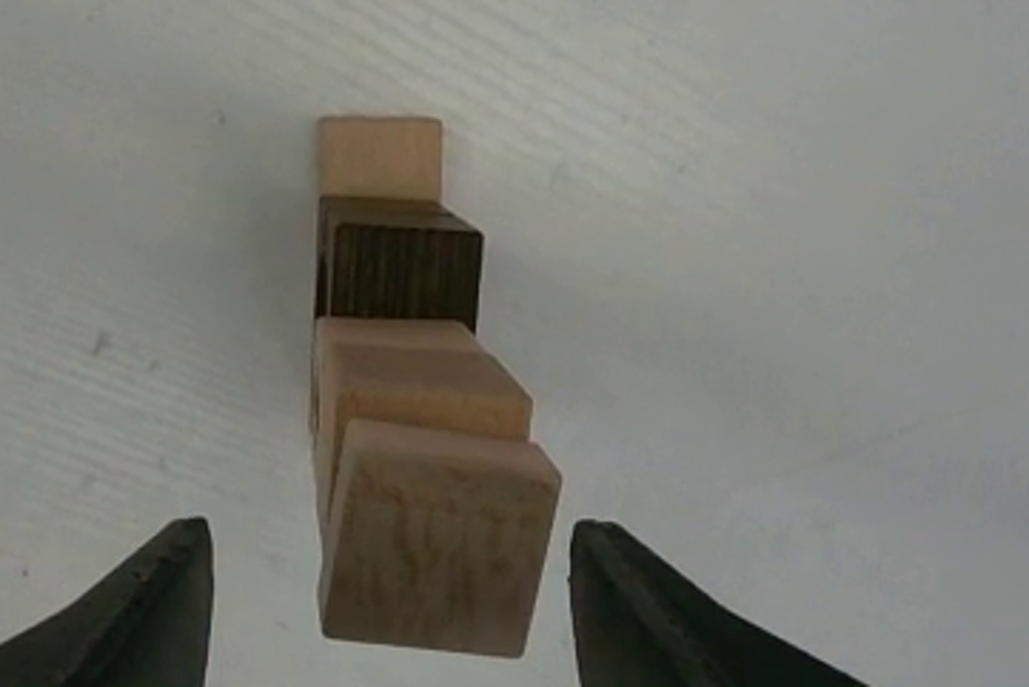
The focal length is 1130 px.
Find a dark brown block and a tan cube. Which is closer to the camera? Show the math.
Dark brown block: at (397, 257), depth ~ 22.0 cm
Tan cube: at (440, 514), depth ~ 15.5 cm
Comparison: 15.5 < 22.0
Closer to the camera: tan cube
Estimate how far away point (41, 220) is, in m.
0.280
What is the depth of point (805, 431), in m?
0.322
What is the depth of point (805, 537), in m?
0.331
